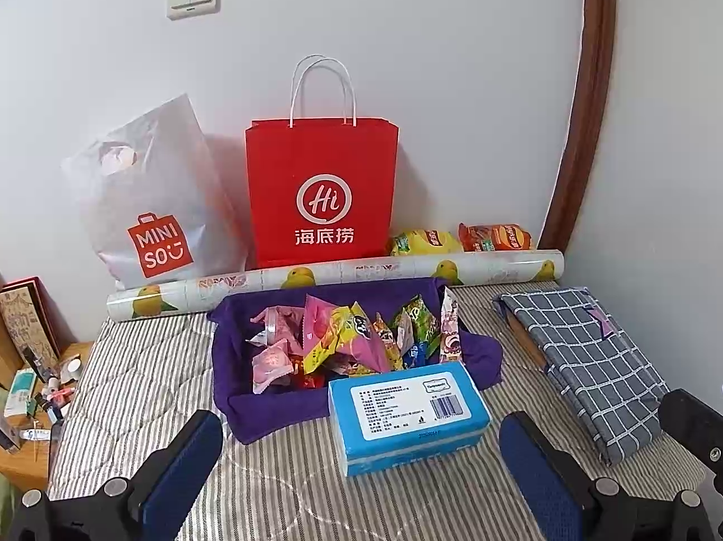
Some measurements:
<question>Would you say the blue tissue pack or the folded checked cloth is farther from the camera?</question>
<answer>folded checked cloth</answer>
<question>Width across the blue tissue pack, please. Use cm. Just the number.</question>
<answer>9.7</answer>
<question>Which is the more faraway one, the red paper bag near (323, 192) or the purple fabric basket?</question>
<answer>red paper bag</answer>
<question>How far away from the viewer does the white Miniso bag near (155, 209) sit in cm? Just the number.</question>
<answer>41.3</answer>
